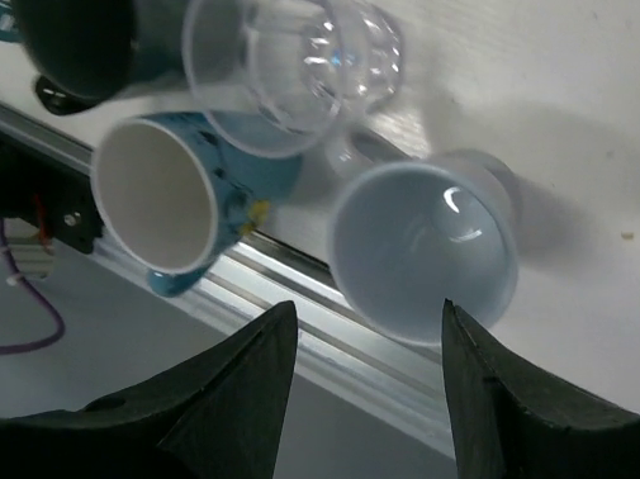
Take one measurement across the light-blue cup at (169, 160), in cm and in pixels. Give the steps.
Physical span ≈ 7.6 cm
Edges: (131, 118), (239, 237)
Apparent span = sqrt((239 - 131)^2 + (237 - 118)^2) = 161 px
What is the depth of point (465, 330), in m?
0.116
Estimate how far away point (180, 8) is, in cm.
25.4
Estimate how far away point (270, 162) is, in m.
0.284
